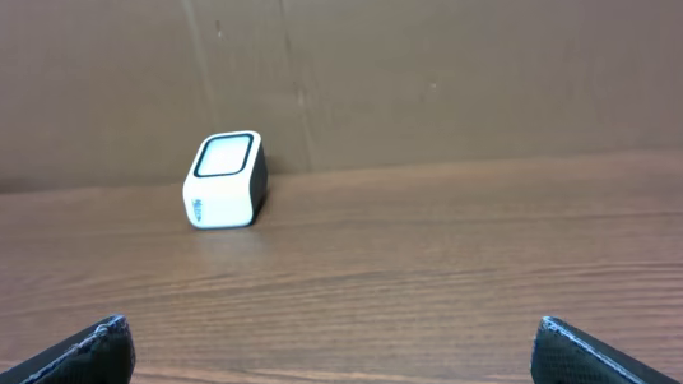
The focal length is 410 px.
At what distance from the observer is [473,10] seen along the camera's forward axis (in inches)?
20.61

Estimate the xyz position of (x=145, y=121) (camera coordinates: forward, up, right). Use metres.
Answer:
(0.676, 0.117, -0.327)

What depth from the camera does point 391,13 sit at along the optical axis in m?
0.539

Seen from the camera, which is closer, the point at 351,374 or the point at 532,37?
the point at 351,374

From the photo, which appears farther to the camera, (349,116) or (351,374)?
(349,116)

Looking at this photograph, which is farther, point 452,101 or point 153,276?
point 452,101

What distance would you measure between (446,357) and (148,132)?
1.955ft

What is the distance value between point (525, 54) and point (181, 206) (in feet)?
1.707

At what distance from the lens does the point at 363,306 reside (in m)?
0.366

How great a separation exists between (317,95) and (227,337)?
373 millimetres

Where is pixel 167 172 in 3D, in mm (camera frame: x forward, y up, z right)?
(715, 34, -306)

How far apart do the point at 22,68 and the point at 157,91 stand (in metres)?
0.250

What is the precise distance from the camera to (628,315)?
31.9cm

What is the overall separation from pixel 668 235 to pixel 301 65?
471 millimetres

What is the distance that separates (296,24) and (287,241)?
0.987ft

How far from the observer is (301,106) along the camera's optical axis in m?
0.618

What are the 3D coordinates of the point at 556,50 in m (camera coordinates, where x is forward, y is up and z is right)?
(0.529, 0.181, 0.274)

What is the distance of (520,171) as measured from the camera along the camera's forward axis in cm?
55.7

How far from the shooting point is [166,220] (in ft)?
1.879

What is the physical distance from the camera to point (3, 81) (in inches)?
27.13

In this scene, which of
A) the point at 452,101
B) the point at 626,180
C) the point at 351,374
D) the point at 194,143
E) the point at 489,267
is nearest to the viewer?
the point at 351,374

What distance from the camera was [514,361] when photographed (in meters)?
0.297

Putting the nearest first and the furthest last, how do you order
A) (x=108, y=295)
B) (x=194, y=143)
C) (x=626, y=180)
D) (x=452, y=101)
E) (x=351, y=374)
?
(x=351, y=374)
(x=108, y=295)
(x=626, y=180)
(x=452, y=101)
(x=194, y=143)
